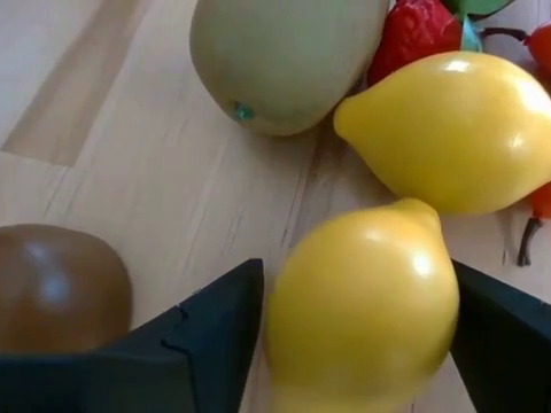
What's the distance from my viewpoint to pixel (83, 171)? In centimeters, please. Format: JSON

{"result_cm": 13.9}

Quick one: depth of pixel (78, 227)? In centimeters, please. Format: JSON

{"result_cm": 13.2}

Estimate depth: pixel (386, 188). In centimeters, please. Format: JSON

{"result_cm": 11.7}

